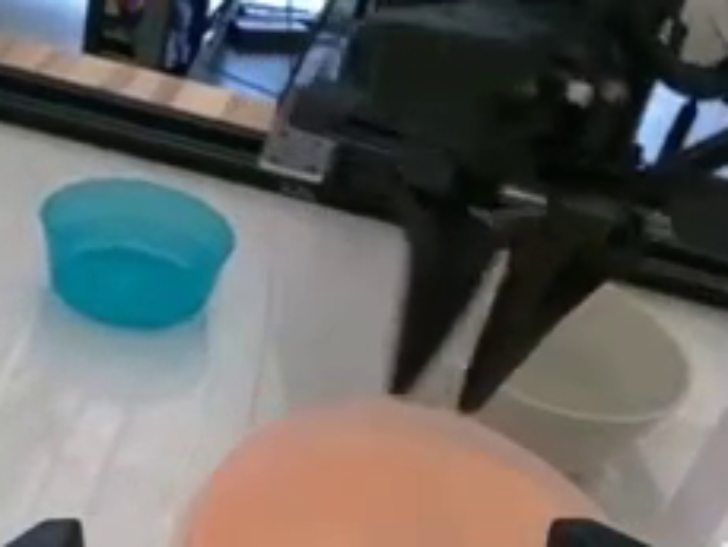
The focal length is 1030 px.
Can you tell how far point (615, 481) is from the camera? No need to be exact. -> About 61 cm from the camera.
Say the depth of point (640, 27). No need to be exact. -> Somewhere near 34 cm.
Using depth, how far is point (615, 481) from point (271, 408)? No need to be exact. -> About 20 cm, straight-line.
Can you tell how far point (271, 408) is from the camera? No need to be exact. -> It's 58 cm away.
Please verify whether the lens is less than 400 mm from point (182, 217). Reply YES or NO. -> NO
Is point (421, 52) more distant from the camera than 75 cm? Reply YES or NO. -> NO
